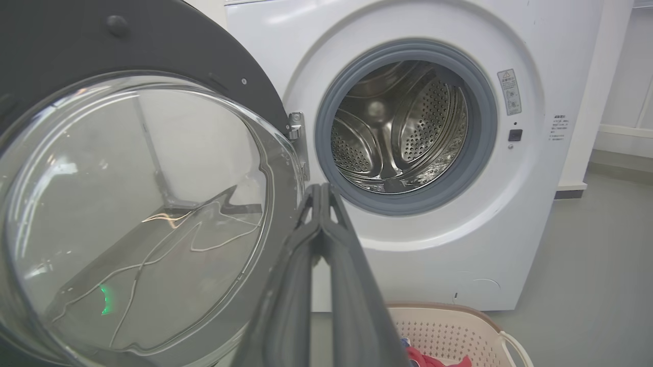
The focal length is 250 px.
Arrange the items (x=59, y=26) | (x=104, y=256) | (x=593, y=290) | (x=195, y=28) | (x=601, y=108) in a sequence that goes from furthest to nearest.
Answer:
(x=601, y=108), (x=593, y=290), (x=195, y=28), (x=104, y=256), (x=59, y=26)

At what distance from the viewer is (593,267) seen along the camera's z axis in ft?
2.410

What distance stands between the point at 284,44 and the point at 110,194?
0.332 metres

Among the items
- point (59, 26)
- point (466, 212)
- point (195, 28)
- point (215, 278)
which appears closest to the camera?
point (59, 26)

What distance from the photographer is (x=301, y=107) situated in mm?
476

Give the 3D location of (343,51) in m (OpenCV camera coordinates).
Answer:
(0.033, -0.219, 0.434)

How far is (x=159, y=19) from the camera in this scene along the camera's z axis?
0.237 m

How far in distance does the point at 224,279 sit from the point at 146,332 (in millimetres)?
101

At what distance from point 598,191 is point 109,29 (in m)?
1.772

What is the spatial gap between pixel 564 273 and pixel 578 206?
1.691 feet

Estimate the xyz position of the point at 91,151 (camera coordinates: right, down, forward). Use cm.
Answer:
(-19.6, -2.2, 20.5)

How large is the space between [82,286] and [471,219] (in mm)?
616

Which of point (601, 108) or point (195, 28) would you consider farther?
point (601, 108)

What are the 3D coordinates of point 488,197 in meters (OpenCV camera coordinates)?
(0.340, 0.042, 0.511)

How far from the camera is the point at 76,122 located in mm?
194

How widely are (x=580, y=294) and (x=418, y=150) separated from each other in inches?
24.20

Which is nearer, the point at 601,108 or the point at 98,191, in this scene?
the point at 98,191

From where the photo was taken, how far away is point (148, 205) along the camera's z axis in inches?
9.93

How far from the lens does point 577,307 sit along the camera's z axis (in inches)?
24.68

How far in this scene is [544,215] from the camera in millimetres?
499

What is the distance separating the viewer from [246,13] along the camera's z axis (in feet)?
1.313

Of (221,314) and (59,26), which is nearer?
(59,26)

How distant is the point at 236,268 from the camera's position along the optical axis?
1.166ft
